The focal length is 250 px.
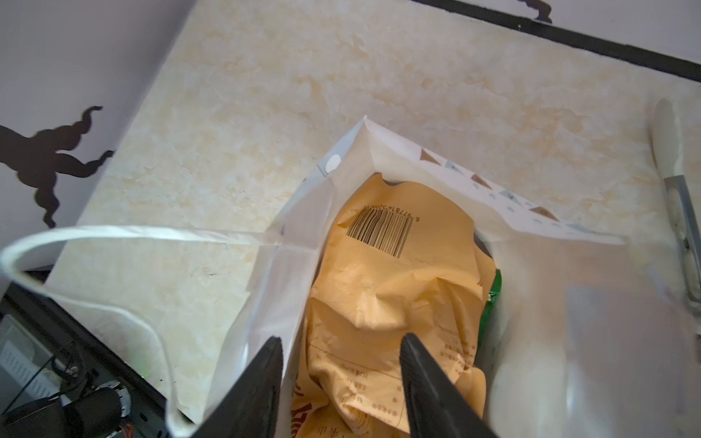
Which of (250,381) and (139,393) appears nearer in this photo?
(250,381)

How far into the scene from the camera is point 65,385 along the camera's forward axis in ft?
1.30

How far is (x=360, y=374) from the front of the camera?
5.82 inches

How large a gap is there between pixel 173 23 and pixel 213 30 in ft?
0.45

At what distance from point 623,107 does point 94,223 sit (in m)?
0.85

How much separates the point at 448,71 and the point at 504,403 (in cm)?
38.7

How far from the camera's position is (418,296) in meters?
0.18

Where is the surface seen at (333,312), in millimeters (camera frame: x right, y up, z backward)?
(-5, -71, -177)

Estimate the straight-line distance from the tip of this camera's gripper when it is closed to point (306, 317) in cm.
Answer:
8.7

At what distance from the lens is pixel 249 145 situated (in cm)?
41.5

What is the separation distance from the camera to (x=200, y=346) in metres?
0.38

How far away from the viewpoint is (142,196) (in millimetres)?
437

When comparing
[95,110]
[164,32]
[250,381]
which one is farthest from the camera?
[164,32]

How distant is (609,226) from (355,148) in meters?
0.39

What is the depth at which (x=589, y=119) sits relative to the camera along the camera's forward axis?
33.2 cm

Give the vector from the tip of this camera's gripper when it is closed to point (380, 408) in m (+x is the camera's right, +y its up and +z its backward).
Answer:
(0.024, -0.058, -0.047)

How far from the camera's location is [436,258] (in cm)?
17.8

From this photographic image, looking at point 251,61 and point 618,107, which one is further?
point 251,61

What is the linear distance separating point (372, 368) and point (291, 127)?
0.35 metres

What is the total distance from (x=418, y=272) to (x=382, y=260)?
0.089 ft

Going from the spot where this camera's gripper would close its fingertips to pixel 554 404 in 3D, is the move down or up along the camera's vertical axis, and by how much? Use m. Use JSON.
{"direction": "down", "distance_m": 0.046}

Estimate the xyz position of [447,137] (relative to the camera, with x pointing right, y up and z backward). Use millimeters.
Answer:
(158, 97, -361)

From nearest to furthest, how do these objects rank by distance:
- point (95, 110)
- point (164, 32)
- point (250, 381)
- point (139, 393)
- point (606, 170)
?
point (250, 381) → point (606, 170) → point (139, 393) → point (95, 110) → point (164, 32)

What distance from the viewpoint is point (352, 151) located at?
0.388ft

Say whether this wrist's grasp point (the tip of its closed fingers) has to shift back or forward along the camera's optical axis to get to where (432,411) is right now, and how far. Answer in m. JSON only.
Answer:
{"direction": "back", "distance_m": 0.029}

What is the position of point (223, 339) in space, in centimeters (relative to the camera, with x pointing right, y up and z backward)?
(-17.6, -18.7, -37.2)

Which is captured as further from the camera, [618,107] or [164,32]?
[164,32]
